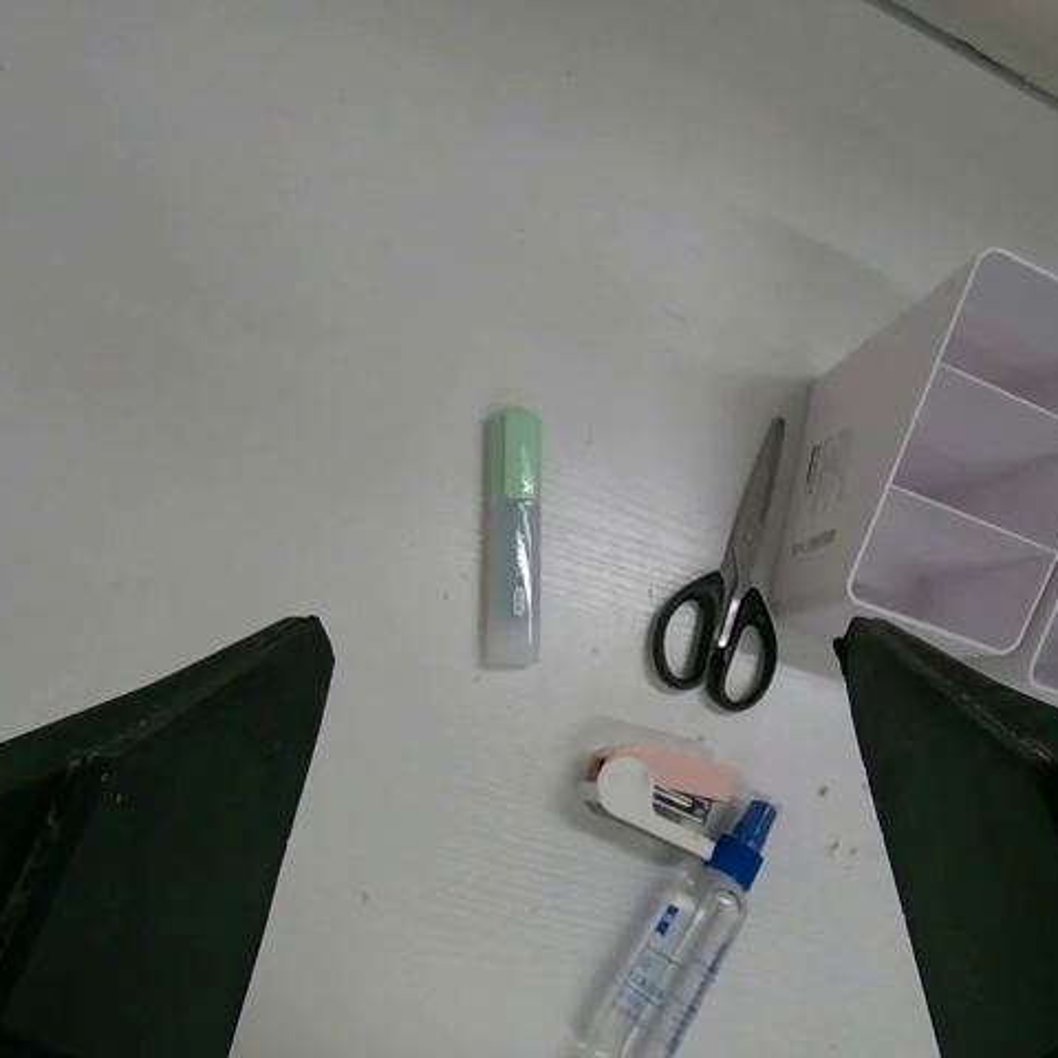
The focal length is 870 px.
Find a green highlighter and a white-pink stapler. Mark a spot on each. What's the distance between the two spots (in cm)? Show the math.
Green highlighter: at (514, 536), depth ≈ 38.8 cm
White-pink stapler: at (662, 799), depth ≈ 37.8 cm
Difference across the image ≈ 13.3 cm
Depth difference = 38.8 - 37.8 = 1.0 cm
Total distance = sqrt(difference across the image^2 + depth difference^2) = sqrt(13.3^2 + 1.0^2) = 13.3 cm
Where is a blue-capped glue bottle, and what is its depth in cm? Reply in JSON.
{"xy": [677, 946], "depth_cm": 38.5}
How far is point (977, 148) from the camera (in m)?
0.557
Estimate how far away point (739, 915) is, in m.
0.394
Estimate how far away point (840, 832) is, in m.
0.425
